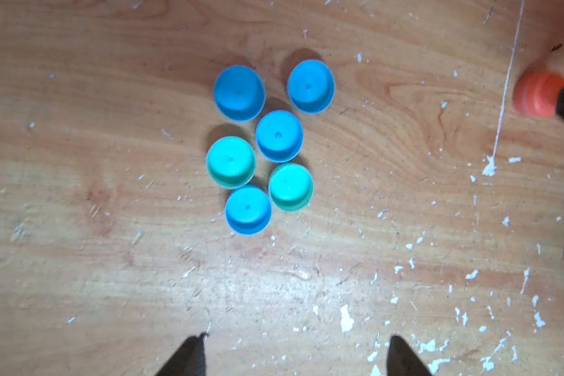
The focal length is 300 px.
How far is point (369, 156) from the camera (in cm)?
18.7
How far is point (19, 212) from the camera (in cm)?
15.1
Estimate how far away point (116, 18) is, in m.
0.143
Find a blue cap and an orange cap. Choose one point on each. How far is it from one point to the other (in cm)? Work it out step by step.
Blue cap: pixel (238, 89), depth: about 15.7 cm
Orange cap: pixel (540, 85), depth: about 18.9 cm
Offset across the image: about 18.4 cm
Depth offset = 18.9 - 15.7 = 3.2 cm
Total distance = sqrt(offset across the image^2 + depth offset^2) = sqrt(18.4^2 + 3.2^2) = 18.7 cm
